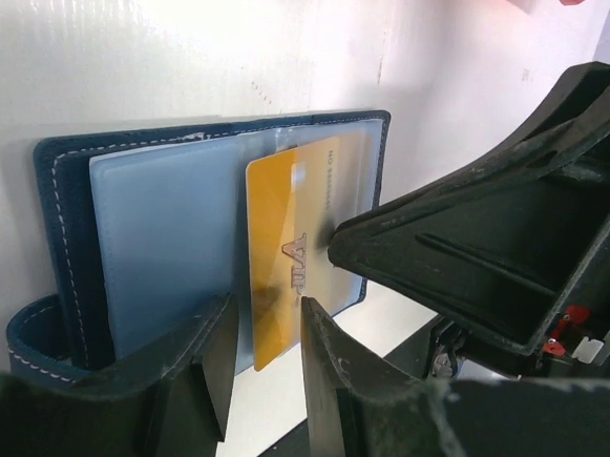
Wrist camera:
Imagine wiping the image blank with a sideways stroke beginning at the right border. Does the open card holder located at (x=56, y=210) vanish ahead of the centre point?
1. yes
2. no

2

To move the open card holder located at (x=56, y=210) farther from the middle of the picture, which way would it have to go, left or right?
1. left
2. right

1

